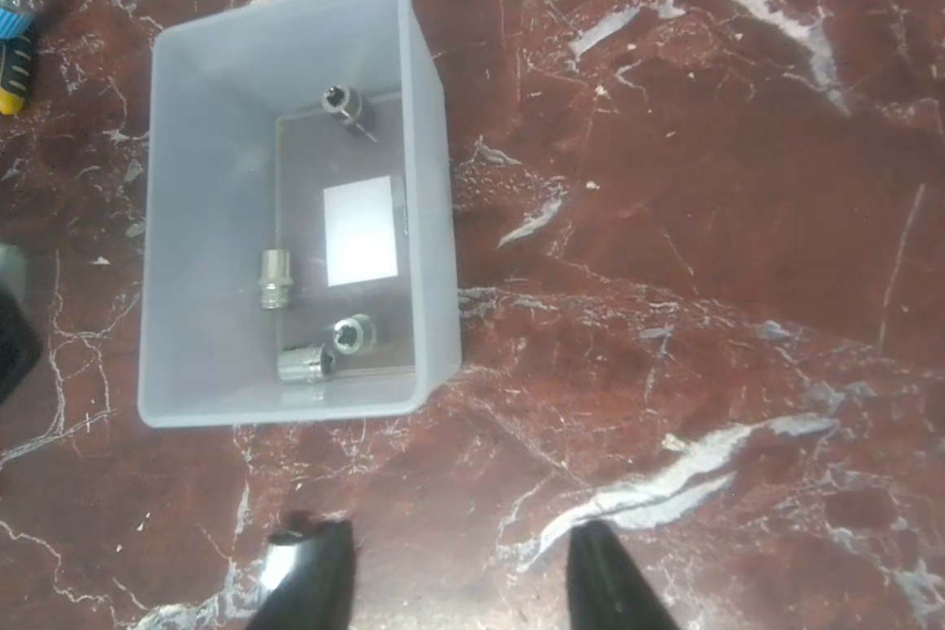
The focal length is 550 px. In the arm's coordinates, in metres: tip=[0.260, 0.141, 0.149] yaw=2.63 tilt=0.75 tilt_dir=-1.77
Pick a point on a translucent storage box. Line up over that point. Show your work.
Translucent storage box: at (265, 177)
Where the gripper would land: (552, 453)
Offset right in the image ~ -0.138 m
Offset up in the image ~ 0.117 m
Image right, in the arm's axes = (cos(yaw), sin(yaw)) = (cos(2.63), sin(2.63)) = (-0.872, 0.490)
Image up, in the arm's axes = (-sin(yaw), cos(yaw)) = (-0.490, -0.872)
Move = offset right * image right + offset up * image up = -0.138 * (-0.872, 0.490) + 0.117 * (-0.490, -0.872) = (0.063, -0.170) m
Target = tip + move = (0.260, 0.141) + (0.063, -0.170) = (0.323, -0.029) m
Length of the move = sqrt(0.063**2 + (-0.170)**2) = 0.181 m
Lined up to begin with (within 0.02 m)? 0.181 >= 0.02, so no
